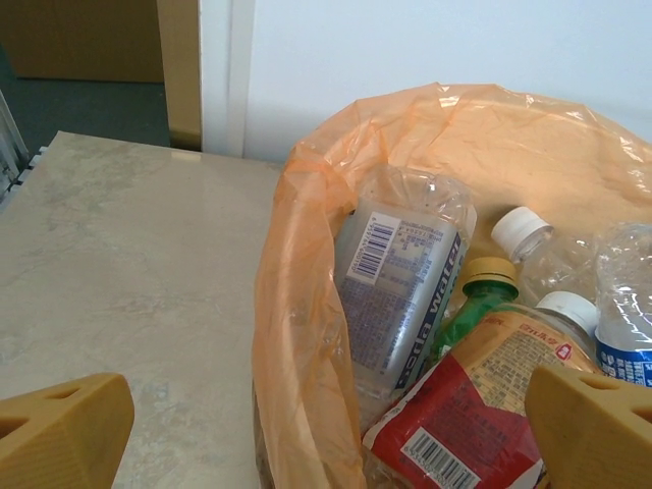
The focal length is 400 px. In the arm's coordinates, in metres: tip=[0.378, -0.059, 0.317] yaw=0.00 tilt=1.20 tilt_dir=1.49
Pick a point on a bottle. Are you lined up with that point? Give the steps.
Bottle: pixel (522, 224)
Where the gripper would land if lowered vertically: (320, 394)
Gap right in the image ~ 0.138 m
Gap up in the image ~ 0.137 m
Image right, in the arm's axes = (cos(yaw), sin(yaw)) = (cos(0.00), sin(0.00)) = (1.000, 0.000)
Image up, in the arm's axes = (-sin(yaw), cos(yaw)) = (0.000, 1.000)
Move = gap right * image right + gap up * image up = 0.138 * (1.000, 0.000) + 0.137 * (0.000, 1.000) = (0.138, 0.137) m
Target = tip + move = (0.378, -0.059) + (0.138, 0.137) = (0.516, 0.078) m
Distance to move = sqrt(0.138**2 + 0.137**2) = 0.194 m
Lined up (within 0.02 m)? 0.194 >= 0.02, so no
